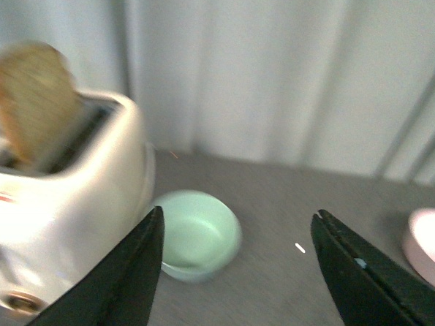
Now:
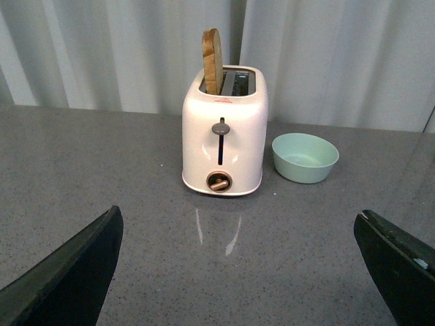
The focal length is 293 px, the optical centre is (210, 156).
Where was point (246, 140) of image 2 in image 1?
[43, 261]
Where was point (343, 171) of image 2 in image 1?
[250, 251]
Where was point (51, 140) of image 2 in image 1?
out of view
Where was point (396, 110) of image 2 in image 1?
[344, 151]
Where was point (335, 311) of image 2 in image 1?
out of view
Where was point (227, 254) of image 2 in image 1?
out of view
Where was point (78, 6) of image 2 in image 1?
out of view
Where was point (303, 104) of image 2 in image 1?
[226, 134]
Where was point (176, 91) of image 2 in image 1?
hidden
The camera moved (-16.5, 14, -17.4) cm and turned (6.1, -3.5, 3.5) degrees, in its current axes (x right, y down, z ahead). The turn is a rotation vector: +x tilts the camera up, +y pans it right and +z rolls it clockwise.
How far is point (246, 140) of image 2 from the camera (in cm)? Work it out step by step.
In image 1: (43, 261)
Lens distortion: small
Without the rotation = (43, 261) rotated by (-6.1, 3.5, -3.5) degrees = (67, 303)
Parallax in x = 67 − 246 = -179 px
Pixels from centre = 67 − 210 = -143 px
Depth = (focal length × move right − pixels from centre × move ahead) / parallax = (293 × (-16.5) − (-143) × (-17.4)) / (-179) = (-4834.5 − 2488.2) / (-179) = -7322.7 / (-179) = 40.9 cm
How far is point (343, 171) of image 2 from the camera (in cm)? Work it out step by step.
In image 1: (250, 251)
Lens distortion: small
Without the rotation = (250, 251) rotated by (-6.1, 3.5, -3.5) degrees = (278, 285)
Parallax in y = 285 − 171 = 114 px
Pixels from centre = 285 − 156 = 129 px
Depth = (focal length × move down − pixels from centre × move ahead) / parallax = (293 × 14 − 129 × (-17.4)) / 114 = (4102 − (-2244.6)) / 114 = 6346.6 / 114 = 55.7 cm
